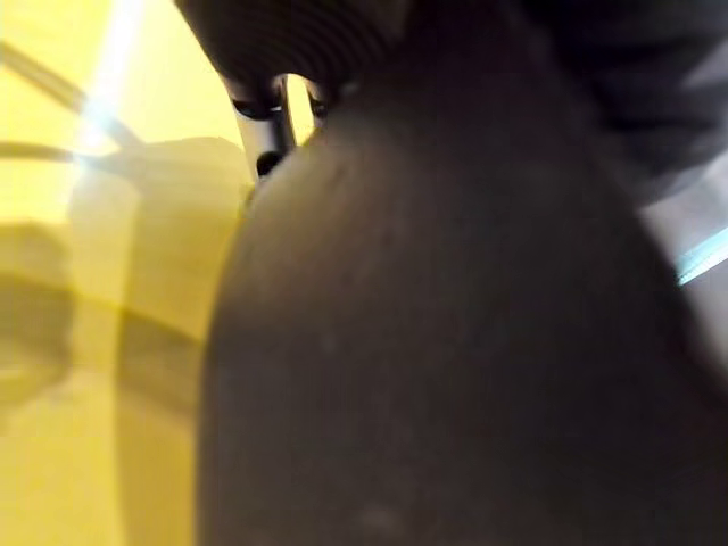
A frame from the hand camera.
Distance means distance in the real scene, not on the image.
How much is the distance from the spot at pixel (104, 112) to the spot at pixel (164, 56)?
3.2 cm.
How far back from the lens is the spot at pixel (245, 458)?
4.5 cm.
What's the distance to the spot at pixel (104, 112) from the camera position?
9.8 cm.
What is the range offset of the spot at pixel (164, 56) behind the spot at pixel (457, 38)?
7.1 cm.
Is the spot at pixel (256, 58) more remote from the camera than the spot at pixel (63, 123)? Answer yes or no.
No.
